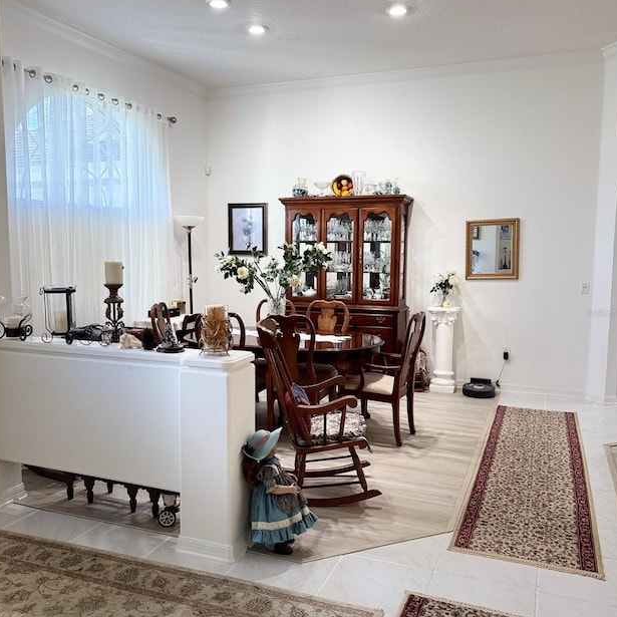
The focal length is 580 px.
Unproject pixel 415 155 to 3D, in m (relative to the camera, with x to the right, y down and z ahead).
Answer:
(1.09, -1.55, 5.87)

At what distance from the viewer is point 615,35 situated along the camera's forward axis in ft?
15.6

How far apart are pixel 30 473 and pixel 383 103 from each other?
15.2 ft

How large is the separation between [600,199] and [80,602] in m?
5.14

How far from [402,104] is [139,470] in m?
4.55

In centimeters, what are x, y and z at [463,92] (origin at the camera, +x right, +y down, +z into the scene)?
(151, -210, 567)

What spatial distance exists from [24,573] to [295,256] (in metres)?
2.84

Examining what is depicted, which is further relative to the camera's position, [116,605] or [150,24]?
[150,24]

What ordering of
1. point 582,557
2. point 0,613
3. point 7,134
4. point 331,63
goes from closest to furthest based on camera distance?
point 0,613, point 582,557, point 7,134, point 331,63

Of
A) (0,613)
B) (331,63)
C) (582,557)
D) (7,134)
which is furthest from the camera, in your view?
(331,63)

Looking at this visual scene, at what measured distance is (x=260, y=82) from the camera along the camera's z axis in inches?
247

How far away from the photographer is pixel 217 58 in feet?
17.9

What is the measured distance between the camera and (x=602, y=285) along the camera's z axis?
5296 mm

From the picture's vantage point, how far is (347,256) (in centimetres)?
584

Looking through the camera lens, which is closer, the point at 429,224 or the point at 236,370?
the point at 236,370

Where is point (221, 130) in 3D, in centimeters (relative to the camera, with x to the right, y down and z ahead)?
(-99, -202, 662)

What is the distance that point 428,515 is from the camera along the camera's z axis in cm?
304

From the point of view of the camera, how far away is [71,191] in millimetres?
4524

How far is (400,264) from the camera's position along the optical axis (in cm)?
570

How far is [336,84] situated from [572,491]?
4537mm

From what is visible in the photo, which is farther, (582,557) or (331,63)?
(331,63)

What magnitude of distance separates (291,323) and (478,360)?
2.85 meters

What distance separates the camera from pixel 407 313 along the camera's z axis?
19.6 ft
